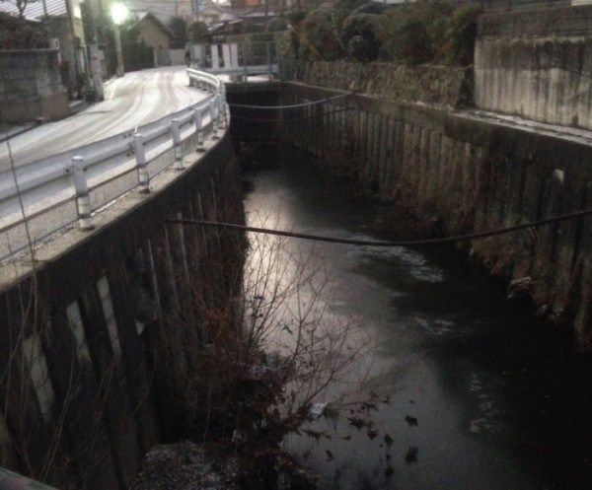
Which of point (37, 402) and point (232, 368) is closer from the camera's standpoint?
point (37, 402)

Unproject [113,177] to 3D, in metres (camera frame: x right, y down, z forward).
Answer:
(-2.20, -0.81, 7.11)

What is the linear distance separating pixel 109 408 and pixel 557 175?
8696mm

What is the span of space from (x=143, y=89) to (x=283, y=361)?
26963 millimetres

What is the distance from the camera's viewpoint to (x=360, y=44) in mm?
23625

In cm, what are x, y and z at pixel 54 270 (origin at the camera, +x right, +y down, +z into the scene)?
(-206, 22, 502)

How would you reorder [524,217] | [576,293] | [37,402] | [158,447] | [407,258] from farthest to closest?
[407,258], [524,217], [576,293], [158,447], [37,402]

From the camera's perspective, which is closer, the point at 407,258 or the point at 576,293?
the point at 576,293

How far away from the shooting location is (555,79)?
1218 cm

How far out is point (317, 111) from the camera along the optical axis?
89.5 feet

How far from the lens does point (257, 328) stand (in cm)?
771

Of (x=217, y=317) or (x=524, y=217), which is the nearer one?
(x=217, y=317)

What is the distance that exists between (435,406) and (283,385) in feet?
9.24

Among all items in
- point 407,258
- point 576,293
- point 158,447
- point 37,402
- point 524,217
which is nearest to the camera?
point 37,402

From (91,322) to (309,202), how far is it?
1565cm

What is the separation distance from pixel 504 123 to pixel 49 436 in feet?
37.3

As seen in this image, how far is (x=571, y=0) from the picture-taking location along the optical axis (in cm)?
1498

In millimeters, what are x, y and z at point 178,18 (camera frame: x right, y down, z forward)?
(-15154, -29168, 75500)

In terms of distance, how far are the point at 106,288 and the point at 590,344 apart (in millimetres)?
7843

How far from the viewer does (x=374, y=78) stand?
22.1 metres

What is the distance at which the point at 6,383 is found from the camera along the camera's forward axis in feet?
14.3

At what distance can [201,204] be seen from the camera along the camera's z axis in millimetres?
10336

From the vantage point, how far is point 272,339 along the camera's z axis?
33.8 ft
